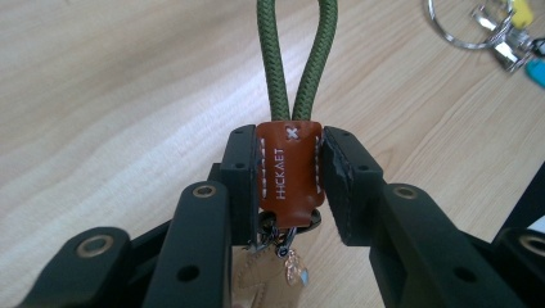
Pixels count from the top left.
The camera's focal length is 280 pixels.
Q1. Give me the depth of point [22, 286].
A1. It's 13.1 cm away.

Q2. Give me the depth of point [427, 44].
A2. It's 24.7 cm away.

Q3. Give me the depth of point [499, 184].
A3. It's 22.2 cm away.

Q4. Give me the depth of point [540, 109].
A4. It's 26.0 cm away.

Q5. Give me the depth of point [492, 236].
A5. It's 20.6 cm away.

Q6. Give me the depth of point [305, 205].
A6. It's 10.1 cm away.

